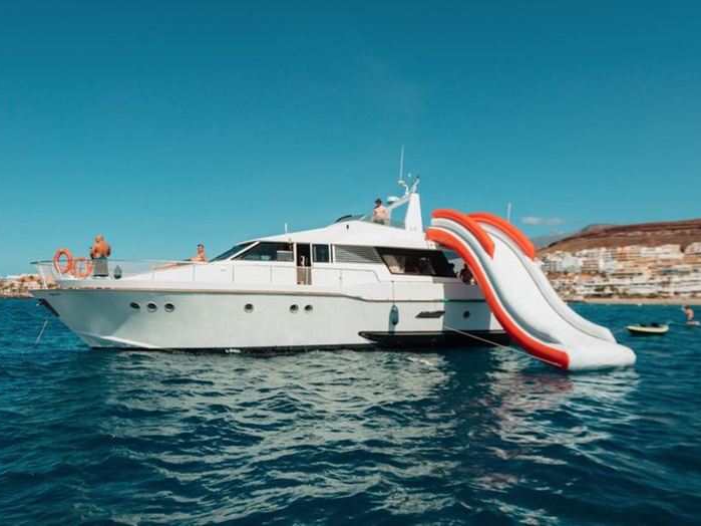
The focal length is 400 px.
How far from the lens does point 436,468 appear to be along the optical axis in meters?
4.61

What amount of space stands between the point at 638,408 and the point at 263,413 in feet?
21.3

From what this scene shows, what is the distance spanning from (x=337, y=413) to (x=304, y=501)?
2.80 m

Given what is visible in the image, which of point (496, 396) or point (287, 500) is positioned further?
point (496, 396)

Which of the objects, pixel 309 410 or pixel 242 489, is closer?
pixel 242 489

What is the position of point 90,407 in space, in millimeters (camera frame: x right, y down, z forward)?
(-4398, 2439, 6722)

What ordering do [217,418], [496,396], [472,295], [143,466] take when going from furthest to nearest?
1. [472,295]
2. [496,396]
3. [217,418]
4. [143,466]

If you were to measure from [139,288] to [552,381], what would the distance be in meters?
10.0

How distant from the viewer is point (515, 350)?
13.7 metres

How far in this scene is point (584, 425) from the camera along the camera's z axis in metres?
6.23

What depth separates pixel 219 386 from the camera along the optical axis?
799 cm

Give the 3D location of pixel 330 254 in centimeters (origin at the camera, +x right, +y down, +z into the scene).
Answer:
(-61, -25, 1211)

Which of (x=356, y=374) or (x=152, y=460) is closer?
(x=152, y=460)

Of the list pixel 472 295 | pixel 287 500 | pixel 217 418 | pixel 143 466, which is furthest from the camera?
pixel 472 295

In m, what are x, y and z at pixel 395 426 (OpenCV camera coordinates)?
(0.67, 2.44, 6.03)

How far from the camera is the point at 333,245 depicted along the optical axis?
12220mm

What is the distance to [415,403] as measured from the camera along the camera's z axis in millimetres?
7191

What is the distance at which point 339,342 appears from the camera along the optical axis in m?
11.6

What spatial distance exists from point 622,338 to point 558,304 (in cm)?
949

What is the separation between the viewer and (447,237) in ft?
41.5

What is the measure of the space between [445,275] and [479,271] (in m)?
1.93

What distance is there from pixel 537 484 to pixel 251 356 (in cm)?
788

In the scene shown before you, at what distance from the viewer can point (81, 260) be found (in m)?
10.2
